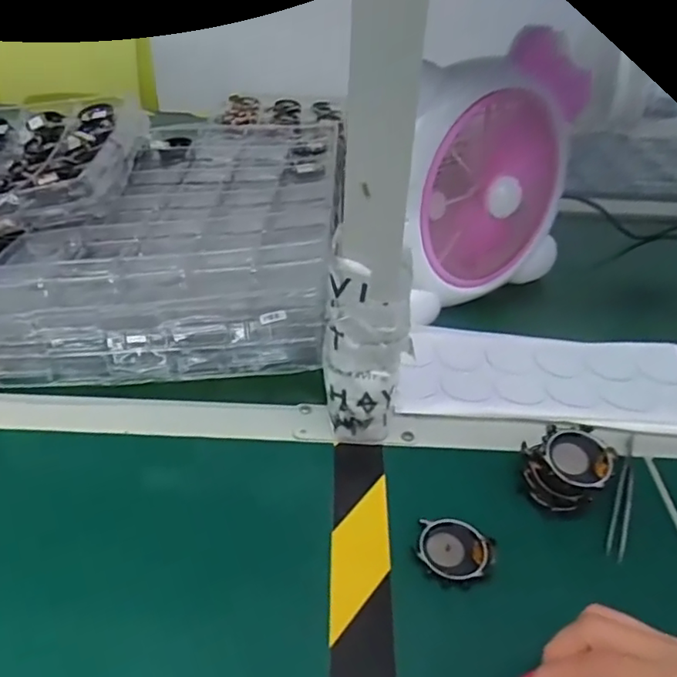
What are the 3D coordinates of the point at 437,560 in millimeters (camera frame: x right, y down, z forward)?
(66, 147, 406)

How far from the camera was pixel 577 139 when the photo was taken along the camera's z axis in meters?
1.085

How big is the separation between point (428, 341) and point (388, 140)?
26.5 centimetres

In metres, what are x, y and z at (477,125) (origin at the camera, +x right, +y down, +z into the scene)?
(0.131, -0.201, 0.575)

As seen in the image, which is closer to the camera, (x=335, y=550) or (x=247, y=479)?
(x=335, y=550)

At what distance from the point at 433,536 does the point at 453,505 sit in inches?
1.16

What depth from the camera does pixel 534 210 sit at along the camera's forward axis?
2.044 ft

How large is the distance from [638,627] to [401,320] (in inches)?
8.83

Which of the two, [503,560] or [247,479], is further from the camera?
[247,479]

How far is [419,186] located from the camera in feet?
1.735

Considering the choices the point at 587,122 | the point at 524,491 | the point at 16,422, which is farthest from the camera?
the point at 587,122

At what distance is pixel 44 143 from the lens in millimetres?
743

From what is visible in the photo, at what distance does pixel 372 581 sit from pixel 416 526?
52mm

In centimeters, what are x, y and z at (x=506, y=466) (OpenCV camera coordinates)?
(12.8, 9.8, 46.6)

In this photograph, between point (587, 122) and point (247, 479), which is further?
point (587, 122)

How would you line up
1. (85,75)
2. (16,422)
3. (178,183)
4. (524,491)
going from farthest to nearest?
(85,75), (178,183), (16,422), (524,491)

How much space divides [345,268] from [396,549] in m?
0.192

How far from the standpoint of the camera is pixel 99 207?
0.609 meters

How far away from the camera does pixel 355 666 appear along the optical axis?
35.8 cm

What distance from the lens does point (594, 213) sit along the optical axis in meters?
0.774

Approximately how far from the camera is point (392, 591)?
0.393 meters

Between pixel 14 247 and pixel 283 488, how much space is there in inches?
13.87

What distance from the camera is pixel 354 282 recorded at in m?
0.394
